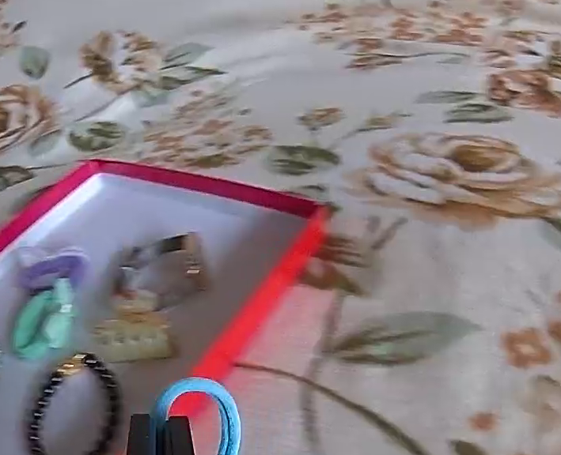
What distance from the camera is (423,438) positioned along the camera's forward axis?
19.2 cm

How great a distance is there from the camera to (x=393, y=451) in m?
0.189

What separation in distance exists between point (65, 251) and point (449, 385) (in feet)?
0.829

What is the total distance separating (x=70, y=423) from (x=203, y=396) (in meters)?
0.073

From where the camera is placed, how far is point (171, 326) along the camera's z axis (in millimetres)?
266

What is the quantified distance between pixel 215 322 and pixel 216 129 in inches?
9.47

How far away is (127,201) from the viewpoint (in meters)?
0.376

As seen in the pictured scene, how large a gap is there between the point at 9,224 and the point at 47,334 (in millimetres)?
126

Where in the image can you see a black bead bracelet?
[76, 411]

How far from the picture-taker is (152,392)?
23.1cm

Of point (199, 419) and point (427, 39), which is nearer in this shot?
point (199, 419)

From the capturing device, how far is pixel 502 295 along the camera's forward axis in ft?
0.805

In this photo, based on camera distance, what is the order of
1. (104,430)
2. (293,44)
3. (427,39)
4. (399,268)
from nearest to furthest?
(104,430) → (399,268) → (427,39) → (293,44)

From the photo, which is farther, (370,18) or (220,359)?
(370,18)

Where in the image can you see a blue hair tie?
(217, 411)

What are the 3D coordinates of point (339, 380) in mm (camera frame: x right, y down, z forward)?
(30, 72, 226)

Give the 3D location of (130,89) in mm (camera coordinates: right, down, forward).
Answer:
(-165, -164, 531)

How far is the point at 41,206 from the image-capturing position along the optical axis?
354mm

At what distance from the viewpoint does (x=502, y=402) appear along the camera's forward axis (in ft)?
0.651
